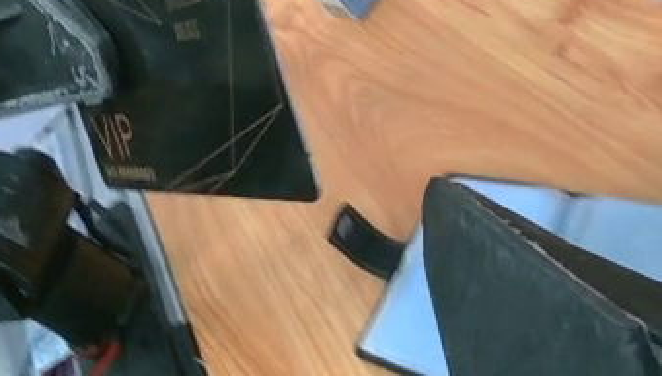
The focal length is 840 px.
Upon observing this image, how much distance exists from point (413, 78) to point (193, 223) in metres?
0.17

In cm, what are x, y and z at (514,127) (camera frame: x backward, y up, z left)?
(-43.8, 3.1, -8.9)

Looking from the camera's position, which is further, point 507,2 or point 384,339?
point 507,2

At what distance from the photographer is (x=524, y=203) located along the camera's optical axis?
400 mm

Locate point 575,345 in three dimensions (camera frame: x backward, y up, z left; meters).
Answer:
(-0.099, -0.017, -0.026)

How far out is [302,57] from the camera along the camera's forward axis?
1.932 feet

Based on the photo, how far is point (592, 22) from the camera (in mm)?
446

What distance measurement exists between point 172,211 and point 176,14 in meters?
0.44

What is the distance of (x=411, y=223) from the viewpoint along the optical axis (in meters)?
0.45

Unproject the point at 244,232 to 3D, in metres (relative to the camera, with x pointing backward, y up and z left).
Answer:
(-0.524, -0.027, 0.055)

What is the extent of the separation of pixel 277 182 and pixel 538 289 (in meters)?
0.06

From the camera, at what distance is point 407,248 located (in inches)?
16.76

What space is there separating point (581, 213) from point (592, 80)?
79 millimetres

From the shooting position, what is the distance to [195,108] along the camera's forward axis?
160 mm

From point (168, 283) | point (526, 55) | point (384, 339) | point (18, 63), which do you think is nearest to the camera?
point (18, 63)

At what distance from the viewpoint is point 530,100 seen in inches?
17.45

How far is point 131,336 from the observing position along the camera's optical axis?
51.6cm

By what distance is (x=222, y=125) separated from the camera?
0.513 feet

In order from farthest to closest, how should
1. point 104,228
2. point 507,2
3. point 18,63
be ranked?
1. point 104,228
2. point 507,2
3. point 18,63

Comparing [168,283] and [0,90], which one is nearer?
[0,90]

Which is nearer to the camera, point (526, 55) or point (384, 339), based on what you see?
point (384, 339)

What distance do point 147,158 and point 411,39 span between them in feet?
1.22

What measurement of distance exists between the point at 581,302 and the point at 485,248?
27 millimetres
